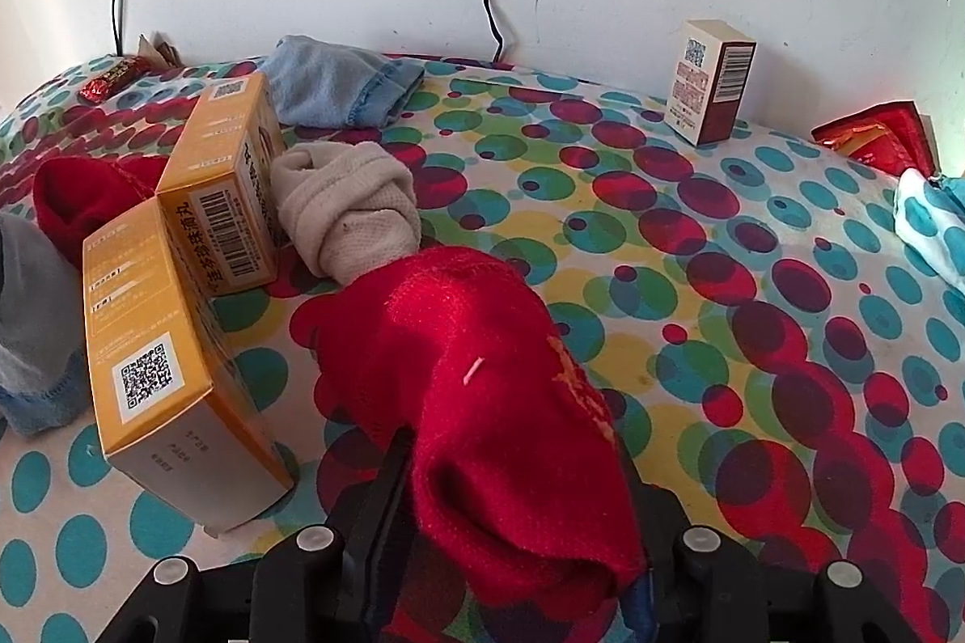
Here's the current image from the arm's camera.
Measured in 3D, the distance from the red sock seen at (428, 344) to the dotted cloth seen at (783, 366) is 121 mm.
The physical width of the red sock seen at (428, 344) comes out to 35 mm.
As for the dotted cloth and the red sock seen at (428, 344), the farther away is the dotted cloth.
